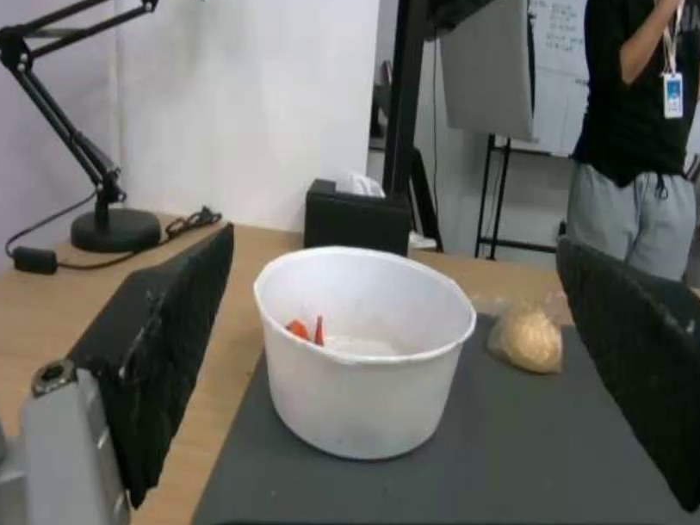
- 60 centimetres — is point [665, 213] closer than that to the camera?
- No
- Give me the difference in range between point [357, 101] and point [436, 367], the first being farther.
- 49.4 centimetres
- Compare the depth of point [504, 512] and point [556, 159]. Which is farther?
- Point [556, 159]
